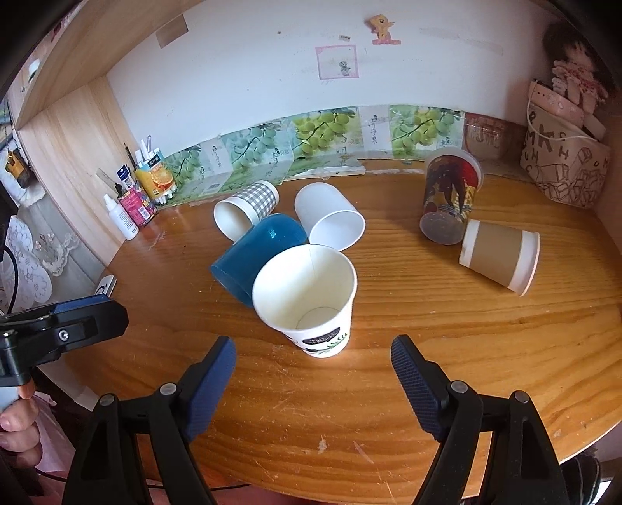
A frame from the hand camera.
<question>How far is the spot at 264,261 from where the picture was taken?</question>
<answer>Approx. 23.8cm.</answer>
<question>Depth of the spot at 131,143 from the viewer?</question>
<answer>Approx. 43.4cm.</answer>
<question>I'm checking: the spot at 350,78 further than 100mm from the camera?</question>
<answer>Yes.</answer>
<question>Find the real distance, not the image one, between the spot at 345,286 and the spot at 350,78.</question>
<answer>Approx. 40.0cm.</answer>
